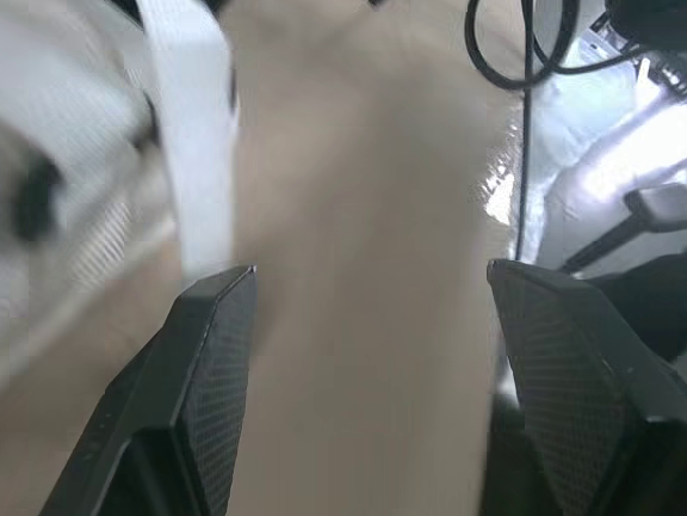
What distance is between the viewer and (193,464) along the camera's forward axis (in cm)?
6.1

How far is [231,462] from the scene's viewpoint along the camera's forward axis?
7.7cm

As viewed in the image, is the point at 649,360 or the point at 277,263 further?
the point at 277,263

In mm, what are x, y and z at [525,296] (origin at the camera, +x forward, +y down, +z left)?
(89, 7, -34)

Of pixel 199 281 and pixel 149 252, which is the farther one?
pixel 149 252

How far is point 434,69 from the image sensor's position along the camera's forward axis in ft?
1.060

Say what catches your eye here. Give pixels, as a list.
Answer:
- white strap (198,130)

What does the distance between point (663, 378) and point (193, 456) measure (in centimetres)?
6.2

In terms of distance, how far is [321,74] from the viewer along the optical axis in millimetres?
264

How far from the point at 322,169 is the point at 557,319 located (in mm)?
162

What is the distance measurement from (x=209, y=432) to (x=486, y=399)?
147mm

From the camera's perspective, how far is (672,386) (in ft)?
0.199

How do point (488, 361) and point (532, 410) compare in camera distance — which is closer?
point (532, 410)

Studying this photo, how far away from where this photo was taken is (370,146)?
9.78 inches

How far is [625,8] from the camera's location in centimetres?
25.1

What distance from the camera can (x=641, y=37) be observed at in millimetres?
256

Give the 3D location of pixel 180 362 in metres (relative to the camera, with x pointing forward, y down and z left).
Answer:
(0.065, 0.014, 0.022)

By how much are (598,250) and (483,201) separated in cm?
74.0
